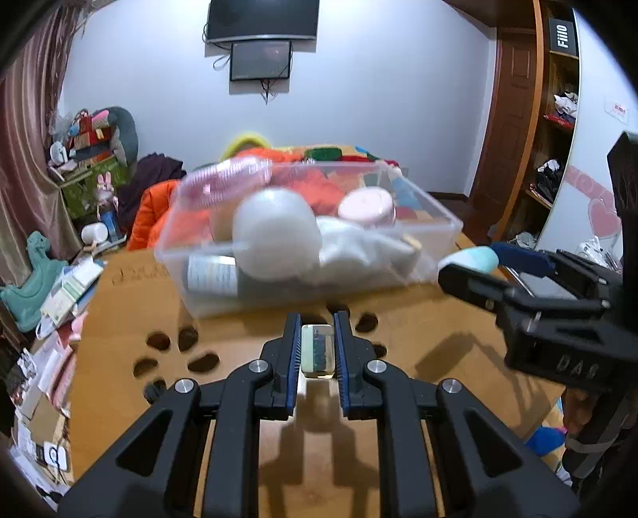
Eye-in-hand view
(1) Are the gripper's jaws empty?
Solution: No, they hold a small object.
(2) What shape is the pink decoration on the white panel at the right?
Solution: A heart
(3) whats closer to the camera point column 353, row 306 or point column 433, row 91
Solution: Point column 353, row 306
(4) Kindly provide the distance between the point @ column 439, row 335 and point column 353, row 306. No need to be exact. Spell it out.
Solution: Nine centimetres
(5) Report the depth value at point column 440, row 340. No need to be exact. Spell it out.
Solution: Nineteen centimetres
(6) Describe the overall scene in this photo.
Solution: A robot gripper holds a small object over a brown surface with several dark oval holes, in a cluttered room. A clear plastic container full of assorted items sits behind it, with piles of belongings to the left and shelves and a wooden door to the right. A dark screen is mounted on the pale wall at the back.
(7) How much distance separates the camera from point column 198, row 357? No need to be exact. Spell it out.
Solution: Sixteen centimetres
